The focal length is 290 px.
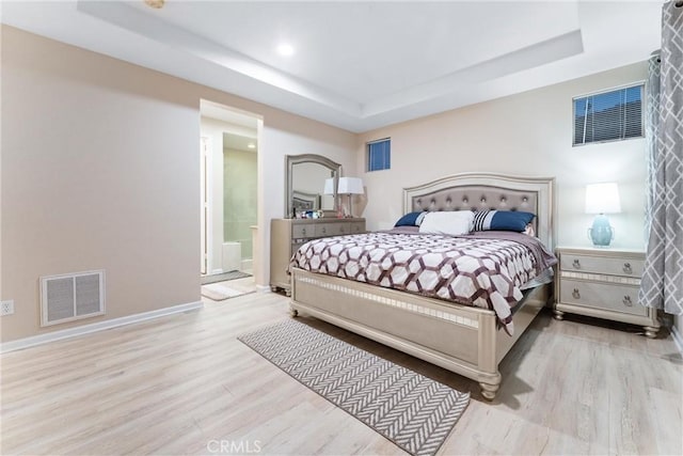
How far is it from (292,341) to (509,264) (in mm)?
1641

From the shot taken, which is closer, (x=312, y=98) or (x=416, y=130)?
(x=312, y=98)

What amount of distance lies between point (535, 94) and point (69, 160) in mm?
4448

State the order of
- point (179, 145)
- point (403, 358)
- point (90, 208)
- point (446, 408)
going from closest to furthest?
point (446, 408), point (403, 358), point (90, 208), point (179, 145)

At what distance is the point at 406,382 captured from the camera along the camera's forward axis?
1.70m

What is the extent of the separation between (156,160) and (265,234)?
1412 mm

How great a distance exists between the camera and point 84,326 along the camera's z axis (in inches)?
93.6

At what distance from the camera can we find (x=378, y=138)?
181 inches

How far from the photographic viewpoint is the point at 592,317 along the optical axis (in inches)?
108

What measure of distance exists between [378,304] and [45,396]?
1960mm

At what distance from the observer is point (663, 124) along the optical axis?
1.86 metres

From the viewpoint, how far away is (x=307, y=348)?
7.02 ft

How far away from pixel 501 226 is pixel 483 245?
96 centimetres

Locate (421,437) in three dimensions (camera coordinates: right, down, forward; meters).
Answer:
(0.36, 0.94, 1.29)

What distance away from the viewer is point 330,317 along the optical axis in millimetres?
2391

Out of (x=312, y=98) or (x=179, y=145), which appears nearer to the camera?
(x=179, y=145)

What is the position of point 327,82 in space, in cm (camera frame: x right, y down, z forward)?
(-17, -173, 343)

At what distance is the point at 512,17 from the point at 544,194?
1.72 metres

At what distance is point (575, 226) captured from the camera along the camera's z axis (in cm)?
292

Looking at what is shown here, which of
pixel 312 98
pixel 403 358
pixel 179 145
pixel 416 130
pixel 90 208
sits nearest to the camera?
pixel 403 358

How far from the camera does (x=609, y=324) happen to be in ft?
8.46

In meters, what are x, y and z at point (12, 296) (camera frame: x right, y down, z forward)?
(-2.40, 0.50, 2.10)

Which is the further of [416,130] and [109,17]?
[416,130]
